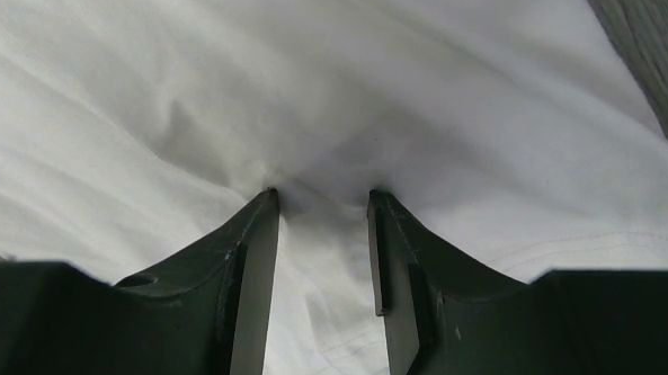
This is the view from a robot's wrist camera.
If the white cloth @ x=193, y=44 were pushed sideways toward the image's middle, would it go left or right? Right.
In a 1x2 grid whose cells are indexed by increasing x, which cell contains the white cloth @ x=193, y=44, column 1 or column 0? Column 0.
